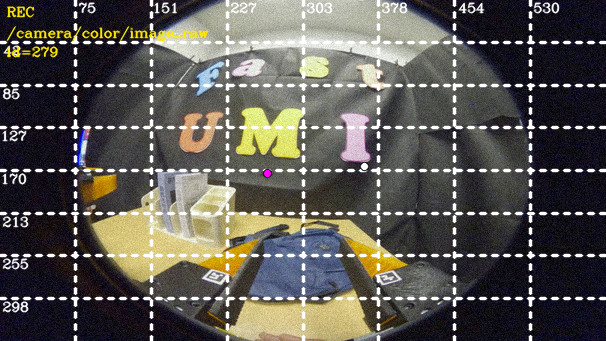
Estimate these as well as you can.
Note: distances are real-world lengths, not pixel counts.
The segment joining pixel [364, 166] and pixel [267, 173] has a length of 509 mm.
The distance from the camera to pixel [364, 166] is 769 mm.
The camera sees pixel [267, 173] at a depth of 796 mm.
